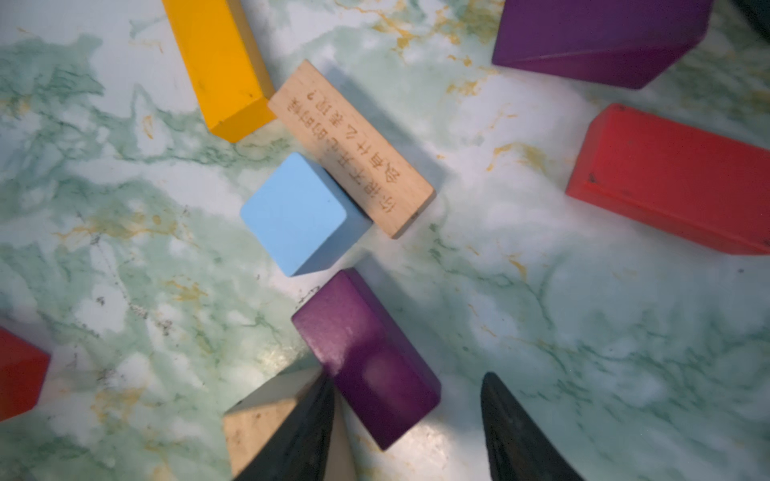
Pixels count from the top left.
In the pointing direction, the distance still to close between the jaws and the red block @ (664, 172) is 3 cm.
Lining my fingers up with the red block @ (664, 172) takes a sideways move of 9 cm right.
